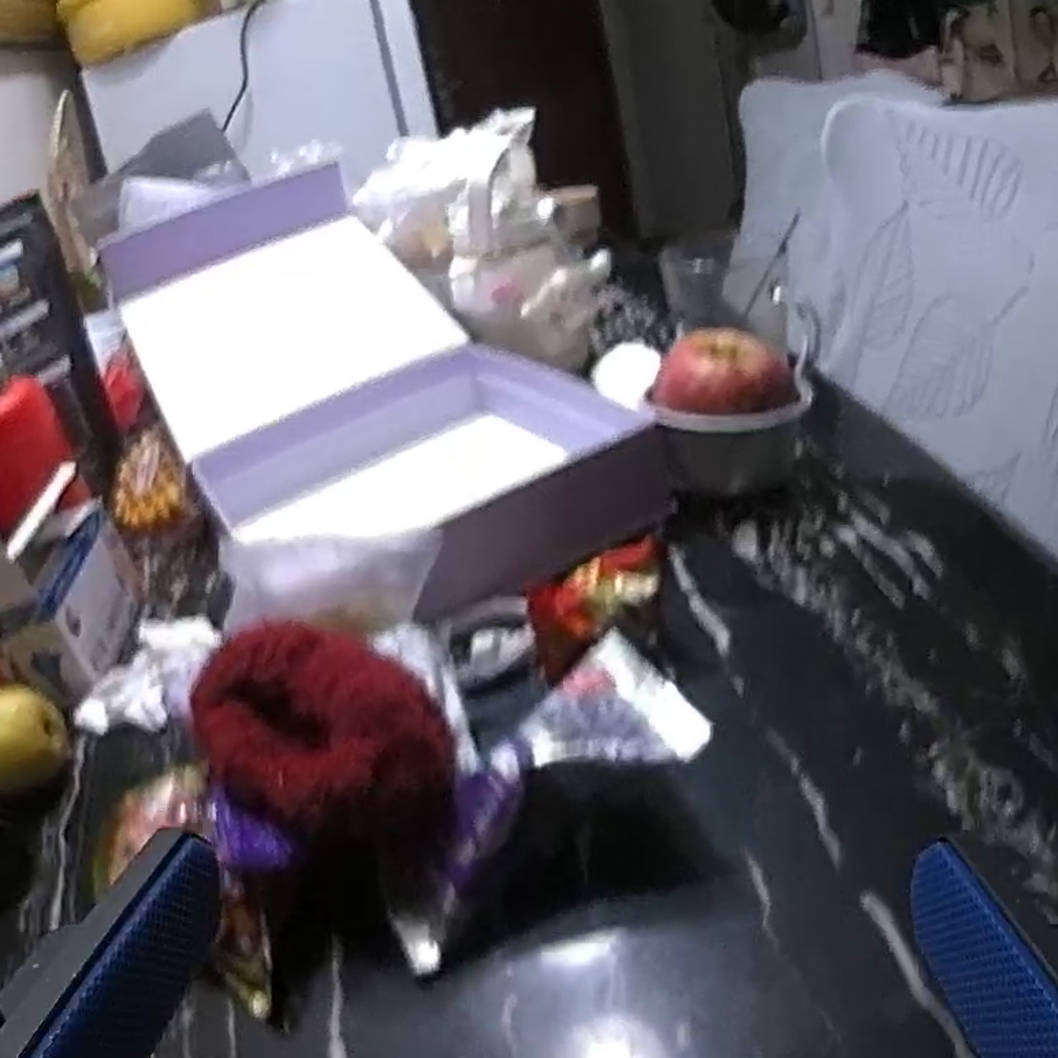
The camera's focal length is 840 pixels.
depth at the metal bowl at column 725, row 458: 0.438 metres
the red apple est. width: 0.072 metres
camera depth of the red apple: 0.422 metres
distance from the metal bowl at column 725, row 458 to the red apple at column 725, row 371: 0.047 metres
